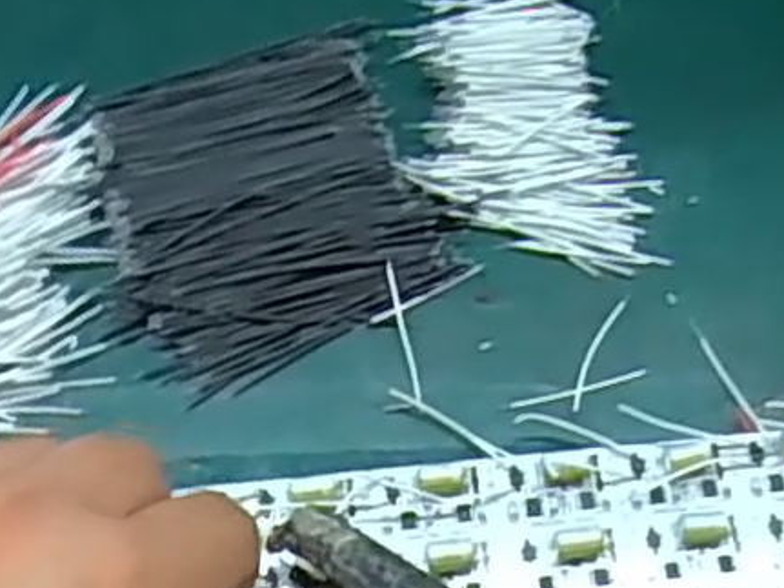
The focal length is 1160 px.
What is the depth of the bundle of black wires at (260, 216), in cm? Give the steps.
Opposite edges: (121, 339), (428, 196)
Actual size ~ 10.5 cm
Apparent size = sqrt((428 - 121)**2 + (339 - 196)**2) = 339 px
Depth = focal length * actual size / apparent size = 1160 * 10.5 / 339 = 35.9 cm
